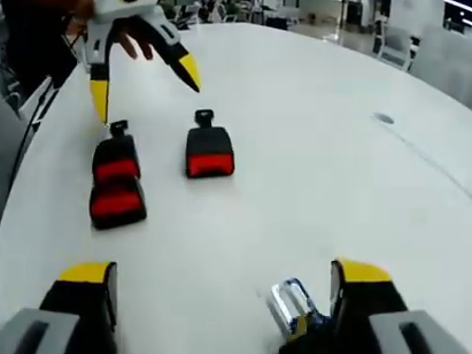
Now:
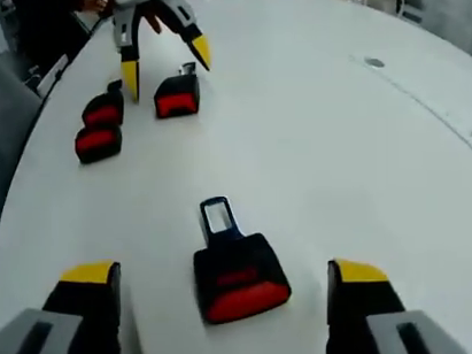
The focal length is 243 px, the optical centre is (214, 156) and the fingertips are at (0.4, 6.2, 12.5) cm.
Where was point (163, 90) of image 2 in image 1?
[192, 148]
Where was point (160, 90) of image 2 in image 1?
[189, 148]
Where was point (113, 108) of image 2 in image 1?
[130, 162]
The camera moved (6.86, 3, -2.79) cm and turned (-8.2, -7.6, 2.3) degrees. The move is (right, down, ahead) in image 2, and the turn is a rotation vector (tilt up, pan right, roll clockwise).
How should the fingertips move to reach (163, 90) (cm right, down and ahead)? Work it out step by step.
Match in image 1: (192, 148)
Lens distortion: small
Corrected for the turn = (192, 148) rotated by (8.2, 7.6, -2.3) degrees = (223, 113)
Shift in x = 223 - 163 = 60 px
Pixels from centre = 223 - 214 = 9 px
Depth = (focal length × move right - pixels from centre × move ahead) / shift = (243 × 6.86 - 9 × (-2.79)) / 60 = (1666.98 - (-25.11)) / 60 = 1692.09 / 60 = 28.2 cm
Right of the camera ≈ -6.2 cm
Down from the camera ≈ -8.1 cm
Offset = (right, down, depth) - fingertips = (-6.2, -8.1, 28.2) - (0.4, 6.2, 12.5) = (-6.6, -14.3, 15.7) cm
Between the fingers? no
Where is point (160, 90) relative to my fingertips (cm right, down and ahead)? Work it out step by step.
Match in image 1: (189, 148)
Lens distortion: small
Corrected for the turn = (189, 148) rotated by (8.2, 7.6, -2.3) degrees = (220, 113)
Shift in x = 220 - 160 = 60 px
Pixels from centre = 220 - 214 = 6 px
Depth = (focal length × move right - pixels from centre × move ahead) / shift = (243 × 6.86 - 6 × (-2.79)) / 60 = (1666.98 - (-16.74)) / 60 = 1683.72 / 60 = 28.1 cm
Right of the camera ≈ -6.6 cm
Down from the camera ≈ -8.1 cm
Offset = (right, down, depth) - fingertips = (-6.6, -8.1, 28.1) - (0.4, 6.2, 12.5) = (-7.0, -14.3, 15.6) cm
Between the fingers? no
